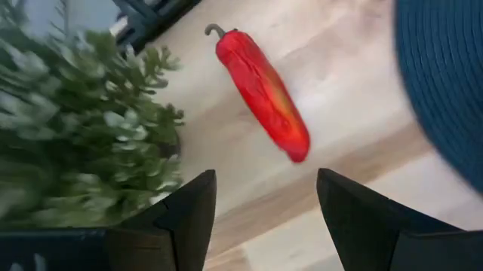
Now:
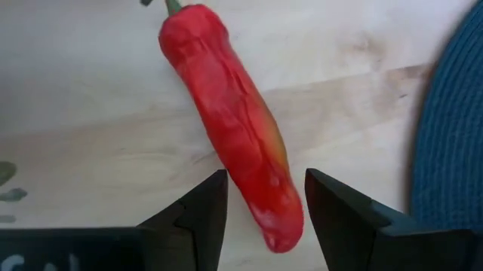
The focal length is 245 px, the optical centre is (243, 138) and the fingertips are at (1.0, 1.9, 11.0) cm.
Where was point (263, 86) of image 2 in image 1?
[279, 56]
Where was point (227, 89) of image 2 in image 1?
[250, 75]
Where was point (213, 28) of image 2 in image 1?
[239, 43]
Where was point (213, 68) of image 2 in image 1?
[241, 65]
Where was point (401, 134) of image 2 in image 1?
[387, 42]
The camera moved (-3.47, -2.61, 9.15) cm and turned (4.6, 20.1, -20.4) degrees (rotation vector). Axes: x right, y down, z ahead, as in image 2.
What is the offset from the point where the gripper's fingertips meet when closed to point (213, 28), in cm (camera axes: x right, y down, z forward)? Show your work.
In image 1: (239, 43)
Lens distortion: small
Corrected for the turn = (239, 43) rotated by (-4.6, -20.1, 20.4) degrees = (184, 50)
Parallax in x = 184 - 213 = -29 px
Pixels from centre = 184 - 243 = -59 px
Depth = (focal length * move right - pixels from centre * move ahead) / parallax = (245 * (-3.47) - (-59) * 9.15) / (-29) = (-850.15 - (-539.85)) / (-29) = -310.3 / (-29) = 10.7 cm
Right of the camera = (x - centre x) * depth / focal length = (213 - 243) * 10.7 / 245 = -1.3 cm
Down from the camera = (y - centre y) * depth / focal length = (28 - 138) * 10.7 / 245 = -4.8 cm
Offset = (right, down, depth) - fingertips = (-1.3, -4.8, 10.7) - (1.0, 1.9, 11.0) = (-2.3, -6.7, -0.3) cm
Would the fingertips close on that exact spot? no
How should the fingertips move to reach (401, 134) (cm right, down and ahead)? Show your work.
In image 1: (387, 42)
Lens distortion: small
Corrected for the turn = (387, 42) rotated by (-4.6, -20.1, 20.4) degrees = (304, 109)
Parallax in x = 304 - 401 = -97 px
Pixels from centre = 304 - 243 = 61 px
Depth = (focal length * move right - pixels from centre * move ahead) / parallax = (245 * (-3.47) - 61 * 9.15) / (-97) = (-850.15 - 558.15) / (-97) = -1408.3 / (-97) = 14.5 cm
Right of the camera ~ 9.5 cm
Down from the camera ~ -0.2 cm
Offset = (right, down, depth) - fingertips = (9.5, -0.2, 14.5) - (1.0, 1.9, 11.0) = (8.5, -2.1, 3.5) cm
Would the fingertips close on that exact spot? no
